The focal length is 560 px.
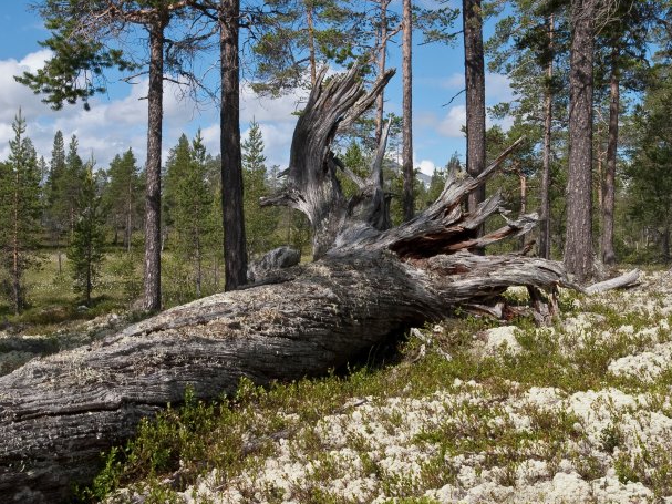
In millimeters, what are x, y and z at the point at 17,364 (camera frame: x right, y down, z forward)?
(-5978, 2119, 10538)

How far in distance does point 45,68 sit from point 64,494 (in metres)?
14.5

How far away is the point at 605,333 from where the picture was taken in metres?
7.47

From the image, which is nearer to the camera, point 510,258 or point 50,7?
point 510,258

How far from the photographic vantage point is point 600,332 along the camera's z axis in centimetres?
728

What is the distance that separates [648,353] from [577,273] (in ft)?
30.0

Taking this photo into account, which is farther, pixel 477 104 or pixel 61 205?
pixel 61 205

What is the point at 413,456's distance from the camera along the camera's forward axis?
459 cm

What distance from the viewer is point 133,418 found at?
5087 millimetres

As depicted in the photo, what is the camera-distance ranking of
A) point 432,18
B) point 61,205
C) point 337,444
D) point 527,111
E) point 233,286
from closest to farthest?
point 337,444
point 233,286
point 432,18
point 527,111
point 61,205

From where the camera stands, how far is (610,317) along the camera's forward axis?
801 cm

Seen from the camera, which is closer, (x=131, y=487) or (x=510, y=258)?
(x=131, y=487)

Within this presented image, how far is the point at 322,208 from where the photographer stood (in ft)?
33.3

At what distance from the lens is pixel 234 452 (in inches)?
200

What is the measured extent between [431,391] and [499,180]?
141ft

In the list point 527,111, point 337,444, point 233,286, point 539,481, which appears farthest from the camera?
point 527,111

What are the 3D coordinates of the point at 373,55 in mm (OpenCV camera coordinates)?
(1513, -7873, 22825)

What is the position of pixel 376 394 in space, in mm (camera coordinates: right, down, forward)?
(450, 1570, 6174)

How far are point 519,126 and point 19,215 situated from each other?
35.9 m

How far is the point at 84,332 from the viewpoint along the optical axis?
51.4 feet

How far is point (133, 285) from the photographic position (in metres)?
37.0

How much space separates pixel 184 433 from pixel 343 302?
8.93ft

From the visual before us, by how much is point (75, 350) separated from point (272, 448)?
2.38 m
